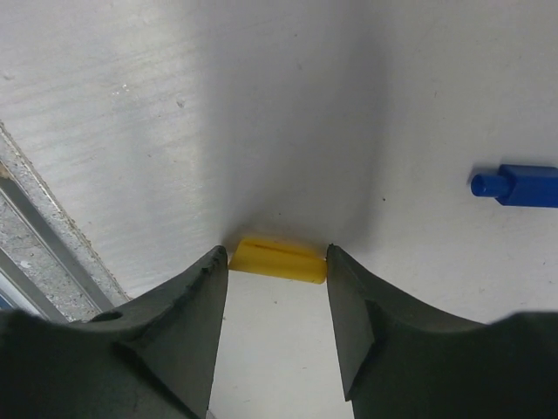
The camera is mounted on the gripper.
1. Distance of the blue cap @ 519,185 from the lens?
12.4 cm.
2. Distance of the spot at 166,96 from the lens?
11.4 cm.
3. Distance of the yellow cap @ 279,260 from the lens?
14.3 cm.
